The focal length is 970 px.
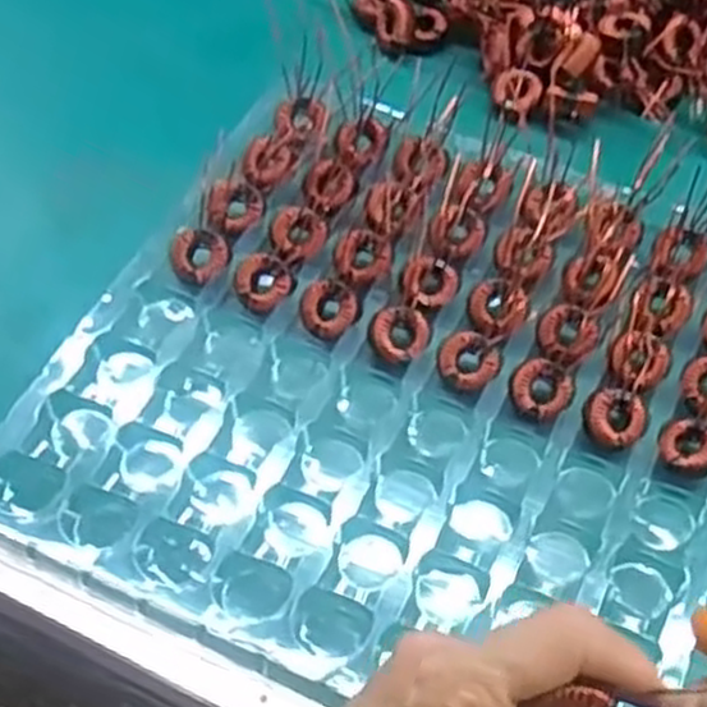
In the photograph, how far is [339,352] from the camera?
432mm

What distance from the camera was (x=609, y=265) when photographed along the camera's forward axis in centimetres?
45.4

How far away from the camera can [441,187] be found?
48.3 centimetres

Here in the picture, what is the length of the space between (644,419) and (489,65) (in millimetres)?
233

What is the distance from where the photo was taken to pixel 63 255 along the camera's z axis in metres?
0.490

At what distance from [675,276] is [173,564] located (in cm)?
25.9

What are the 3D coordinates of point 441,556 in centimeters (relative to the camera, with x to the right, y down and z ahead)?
(3.5, 8.1, 37.5)

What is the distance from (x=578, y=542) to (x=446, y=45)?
0.306 m

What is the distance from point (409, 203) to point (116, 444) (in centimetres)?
18.2

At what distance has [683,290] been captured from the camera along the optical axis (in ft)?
1.459

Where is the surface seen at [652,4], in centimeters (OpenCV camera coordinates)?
(16.3, -18.6, 54.3)

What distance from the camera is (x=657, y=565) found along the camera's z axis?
37.8 cm

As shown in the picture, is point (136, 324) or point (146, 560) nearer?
point (146, 560)

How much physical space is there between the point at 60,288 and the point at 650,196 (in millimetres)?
285

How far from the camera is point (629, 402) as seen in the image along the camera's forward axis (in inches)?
16.33

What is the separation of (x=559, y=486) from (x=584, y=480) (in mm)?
12

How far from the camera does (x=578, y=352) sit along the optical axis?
42.8cm

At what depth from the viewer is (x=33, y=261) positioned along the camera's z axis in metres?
0.486

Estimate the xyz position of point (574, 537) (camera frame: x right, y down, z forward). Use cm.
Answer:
(9.2, 7.7, 39.2)
